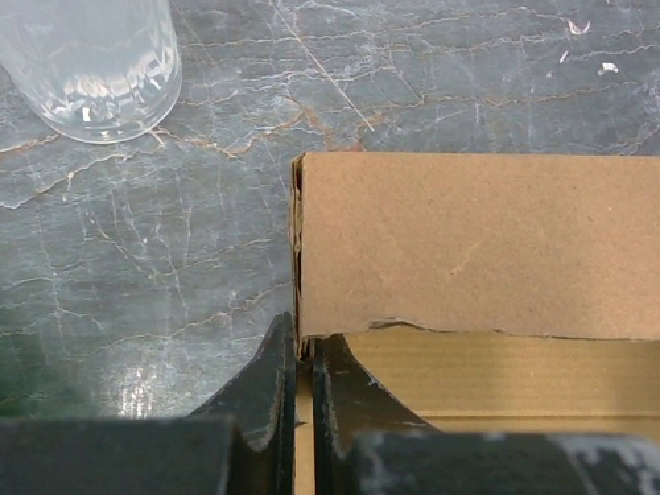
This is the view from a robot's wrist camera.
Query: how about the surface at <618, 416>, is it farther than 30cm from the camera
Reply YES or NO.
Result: NO
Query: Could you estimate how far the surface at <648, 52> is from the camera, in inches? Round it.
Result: The depth is 10in.
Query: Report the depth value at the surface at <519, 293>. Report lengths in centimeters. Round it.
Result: Its depth is about 11cm.
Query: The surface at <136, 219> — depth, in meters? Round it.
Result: Maybe 0.21m.
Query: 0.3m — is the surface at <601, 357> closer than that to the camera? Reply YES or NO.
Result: YES
